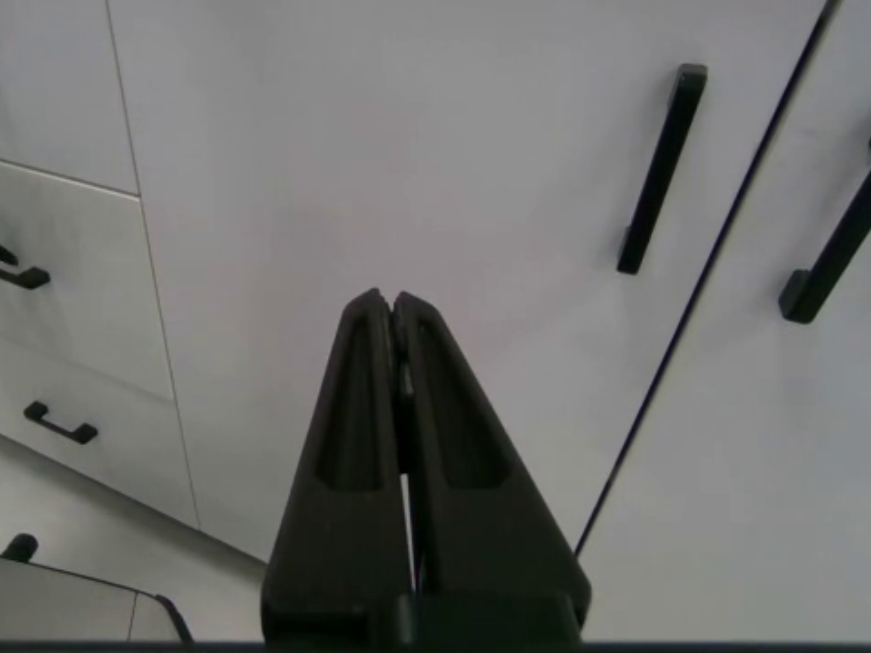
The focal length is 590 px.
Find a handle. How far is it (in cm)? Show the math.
Pixel: (692, 73)
Endpoints: (627, 272), (696, 65)
Size in the image = sqrt((696 - 627)^2 + (272 - 65)^2) = 218 px
Physical size ≈ 9.5 cm
Distance from the camera = focal length * physical size / size in the image = 590 * 9.5 / 218 = 25.7 cm
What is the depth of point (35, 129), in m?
0.467
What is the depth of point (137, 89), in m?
0.402
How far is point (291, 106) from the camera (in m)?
0.359
